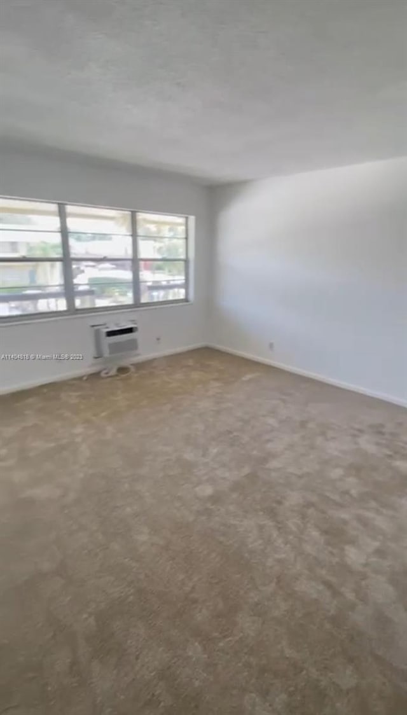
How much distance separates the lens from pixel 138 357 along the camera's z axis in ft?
16.6

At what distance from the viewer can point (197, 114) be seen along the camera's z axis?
93.2 inches

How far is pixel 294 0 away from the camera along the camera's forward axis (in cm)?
126

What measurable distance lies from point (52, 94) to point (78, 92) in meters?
0.17

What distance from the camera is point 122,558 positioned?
188 centimetres

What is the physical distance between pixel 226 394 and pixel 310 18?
3.14 metres

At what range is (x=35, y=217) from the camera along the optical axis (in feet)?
12.8

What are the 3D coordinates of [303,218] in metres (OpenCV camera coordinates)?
(1.17, -1.63, 4.28)

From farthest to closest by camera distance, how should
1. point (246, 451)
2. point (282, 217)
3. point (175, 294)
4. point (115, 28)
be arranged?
point (175, 294) → point (282, 217) → point (246, 451) → point (115, 28)

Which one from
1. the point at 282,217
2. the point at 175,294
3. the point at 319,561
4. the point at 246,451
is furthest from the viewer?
the point at 175,294

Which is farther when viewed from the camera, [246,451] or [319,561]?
[246,451]

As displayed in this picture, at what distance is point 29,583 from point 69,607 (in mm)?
266

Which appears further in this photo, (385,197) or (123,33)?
(385,197)

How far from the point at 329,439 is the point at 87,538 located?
2038 mm

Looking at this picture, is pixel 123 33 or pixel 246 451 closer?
pixel 123 33

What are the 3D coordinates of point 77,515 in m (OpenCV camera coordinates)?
(-0.75, 0.95, 2.18)

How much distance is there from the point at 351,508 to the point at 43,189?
399cm

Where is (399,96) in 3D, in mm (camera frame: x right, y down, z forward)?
(1105, -1471, 2053)

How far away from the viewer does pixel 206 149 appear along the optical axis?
320cm

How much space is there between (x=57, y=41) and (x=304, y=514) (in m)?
2.70

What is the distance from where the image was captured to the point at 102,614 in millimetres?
1587

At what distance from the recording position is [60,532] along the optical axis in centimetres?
205

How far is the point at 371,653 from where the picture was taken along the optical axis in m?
1.45
